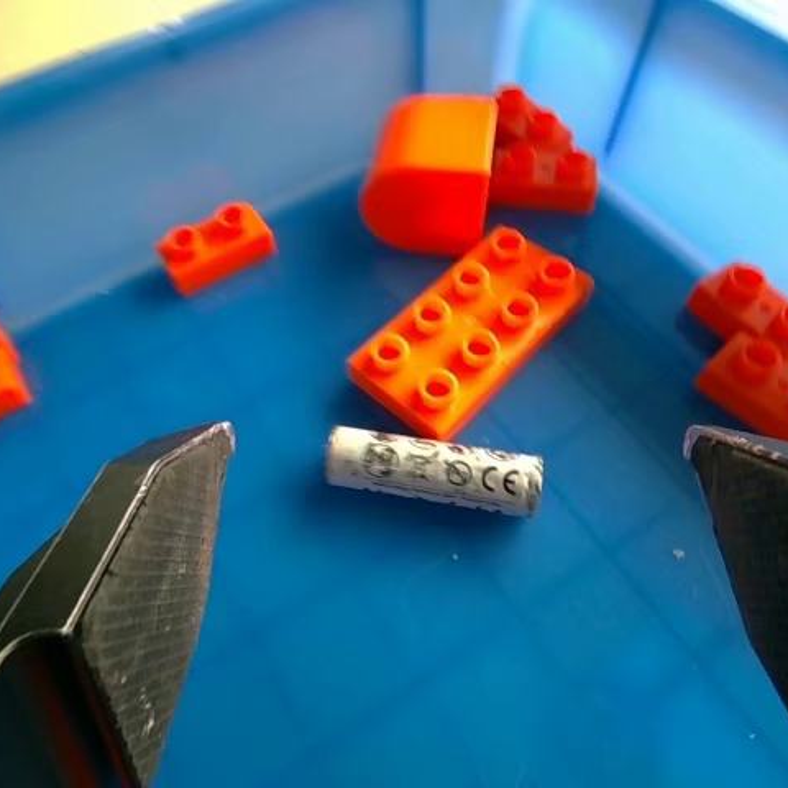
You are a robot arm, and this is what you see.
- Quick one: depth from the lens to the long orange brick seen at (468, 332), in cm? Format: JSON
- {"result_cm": 17.7}
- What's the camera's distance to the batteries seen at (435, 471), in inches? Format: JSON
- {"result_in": 6.0}
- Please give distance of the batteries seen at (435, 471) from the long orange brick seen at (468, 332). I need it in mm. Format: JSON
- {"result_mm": 45}
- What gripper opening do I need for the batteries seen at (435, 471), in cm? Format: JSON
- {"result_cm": 1.4}
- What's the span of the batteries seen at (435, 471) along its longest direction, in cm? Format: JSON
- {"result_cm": 5.0}
